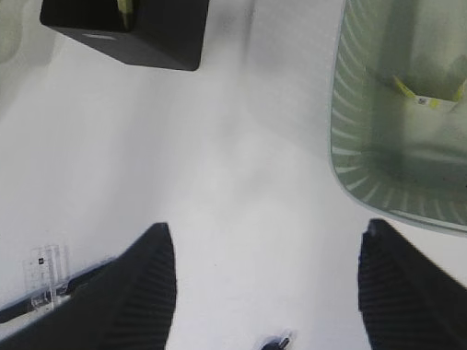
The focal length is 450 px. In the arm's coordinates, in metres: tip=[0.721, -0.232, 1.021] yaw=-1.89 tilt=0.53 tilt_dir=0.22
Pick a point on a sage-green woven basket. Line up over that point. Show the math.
Sage-green woven basket: pixel (377, 193)
Where the gripper would land: (344, 180)
Gap right in the picture: about 0.025 m
Gap up in the picture: about -0.004 m
Picture right, in the arm's axes = (cos(yaw), sin(yaw)) = (cos(-1.89), sin(-1.89)) = (-0.314, -0.949)
Picture up, in the arm's axes = (-sin(yaw), cos(yaw)) = (0.949, -0.314)
Move = gap right * picture right + gap up * picture up = 0.025 * (-0.314, -0.949) + (-0.004) * (0.949, -0.314) = (-0.012, -0.022) m
Goal = tip + move = (0.721, -0.232) + (-0.012, -0.022) = (0.709, -0.254) m
Length of the move = sqrt((-0.012)^2 + (-0.022)^2) = 0.025 m
Lined up already (within 0.02 m)? 0.025 >= 0.02, so no
